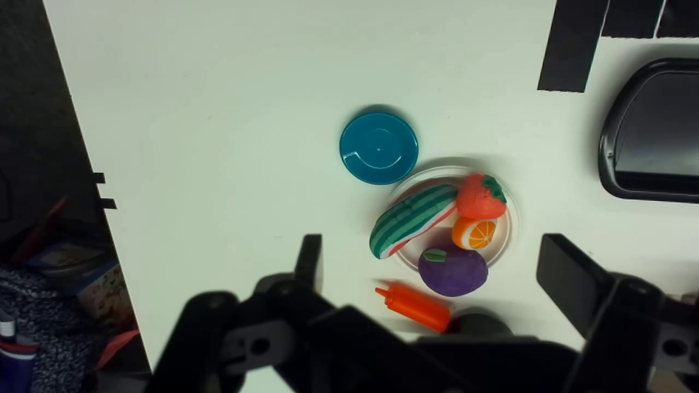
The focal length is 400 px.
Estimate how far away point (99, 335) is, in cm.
94.2
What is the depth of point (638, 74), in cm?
42.3
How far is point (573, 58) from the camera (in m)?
0.439
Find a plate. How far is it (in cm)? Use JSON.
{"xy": [377, 140], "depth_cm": 50.7}
